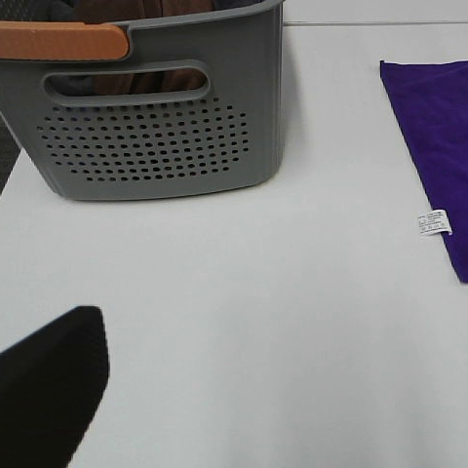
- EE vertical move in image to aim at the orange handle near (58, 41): Up.
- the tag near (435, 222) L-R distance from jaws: Right 133 mm.
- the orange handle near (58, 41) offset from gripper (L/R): Left 153 mm.
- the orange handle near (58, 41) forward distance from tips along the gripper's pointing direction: 234 mm.
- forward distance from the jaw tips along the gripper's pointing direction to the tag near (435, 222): 318 mm.
